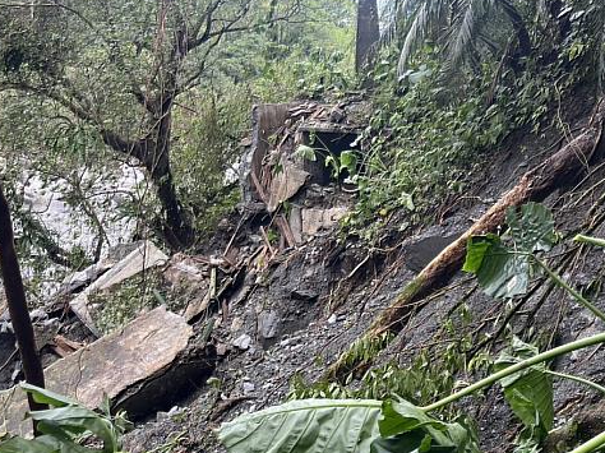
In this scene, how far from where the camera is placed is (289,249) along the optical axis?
5166 mm

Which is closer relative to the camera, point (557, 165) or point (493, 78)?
point (557, 165)

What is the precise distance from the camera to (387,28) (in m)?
4.50

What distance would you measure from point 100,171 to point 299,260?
2260mm

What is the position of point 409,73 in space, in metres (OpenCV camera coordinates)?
(0.66, -0.95, 4.79)

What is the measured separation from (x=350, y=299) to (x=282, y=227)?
1.20 meters

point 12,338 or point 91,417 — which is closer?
point 91,417

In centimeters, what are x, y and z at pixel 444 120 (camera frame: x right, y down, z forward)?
(85, -63, 460)

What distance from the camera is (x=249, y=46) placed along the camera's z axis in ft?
24.8

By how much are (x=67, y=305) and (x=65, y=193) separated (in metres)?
0.95

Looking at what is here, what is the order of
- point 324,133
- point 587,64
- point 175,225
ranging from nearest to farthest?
1. point 587,64
2. point 324,133
3. point 175,225

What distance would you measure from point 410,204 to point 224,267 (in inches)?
69.4

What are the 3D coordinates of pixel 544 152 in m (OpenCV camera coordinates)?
(1.18, -0.36, 3.77)

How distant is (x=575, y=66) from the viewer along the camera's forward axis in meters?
3.80

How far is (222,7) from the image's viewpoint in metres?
6.76

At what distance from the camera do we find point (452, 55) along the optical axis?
392cm

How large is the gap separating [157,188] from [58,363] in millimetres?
1995

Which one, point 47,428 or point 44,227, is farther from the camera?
point 44,227

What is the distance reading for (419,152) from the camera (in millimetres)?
4659

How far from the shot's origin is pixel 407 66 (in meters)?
4.95

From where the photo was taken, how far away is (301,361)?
13.2 ft

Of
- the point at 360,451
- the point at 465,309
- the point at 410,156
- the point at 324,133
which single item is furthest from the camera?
the point at 324,133

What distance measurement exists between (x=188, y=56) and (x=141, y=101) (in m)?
0.67
